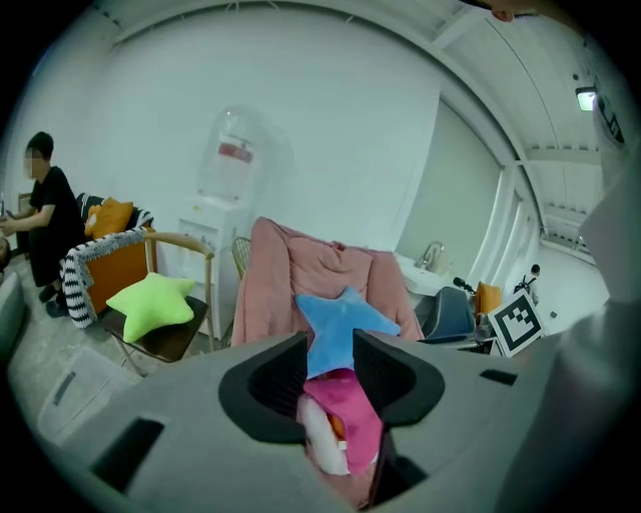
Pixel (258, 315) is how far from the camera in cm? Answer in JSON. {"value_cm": 29.4}
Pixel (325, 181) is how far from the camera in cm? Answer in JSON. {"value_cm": 87.9}
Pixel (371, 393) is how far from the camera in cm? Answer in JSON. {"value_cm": 8.0}
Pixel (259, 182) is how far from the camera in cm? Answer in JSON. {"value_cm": 80.9}
